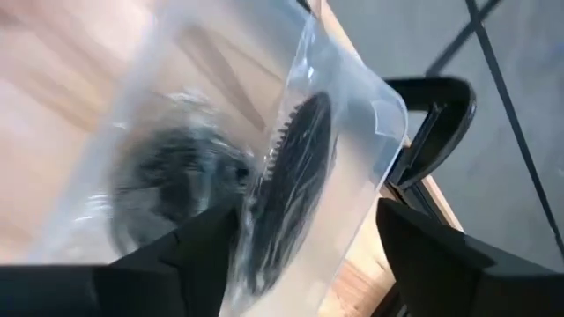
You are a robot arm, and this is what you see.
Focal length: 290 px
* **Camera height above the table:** 7.0 inches
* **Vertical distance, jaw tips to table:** 3.5 inches
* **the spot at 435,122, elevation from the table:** 1.3 inches
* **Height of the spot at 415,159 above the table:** 1.3 inches
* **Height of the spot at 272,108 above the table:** 0.0 inches
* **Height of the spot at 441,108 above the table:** 1.3 inches
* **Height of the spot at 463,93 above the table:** 1.6 inches
